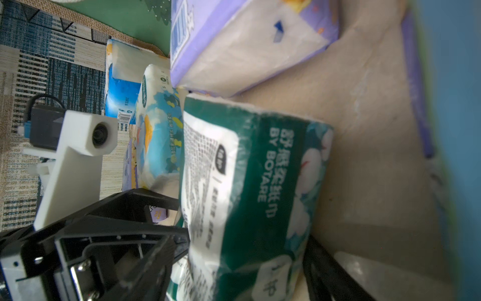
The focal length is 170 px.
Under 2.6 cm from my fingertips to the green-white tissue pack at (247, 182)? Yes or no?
no
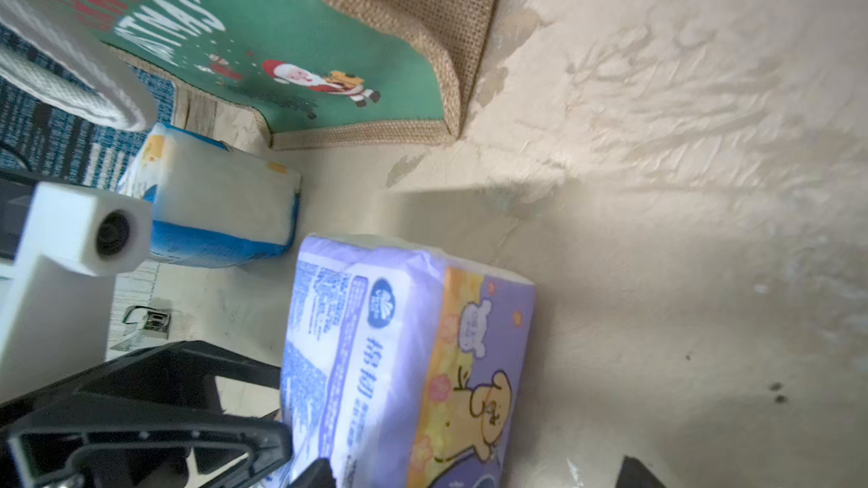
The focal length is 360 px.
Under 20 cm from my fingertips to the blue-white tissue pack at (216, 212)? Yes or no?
no
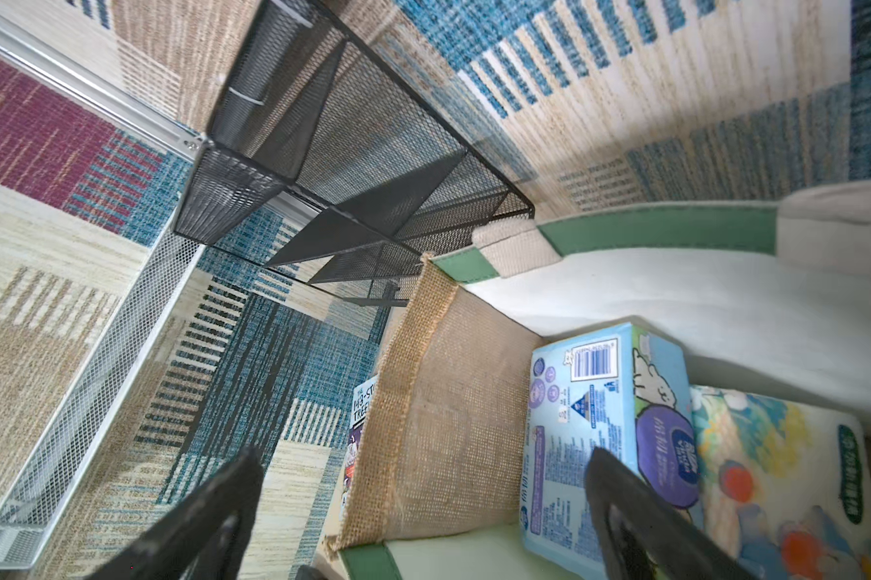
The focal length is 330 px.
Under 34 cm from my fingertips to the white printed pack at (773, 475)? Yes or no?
yes
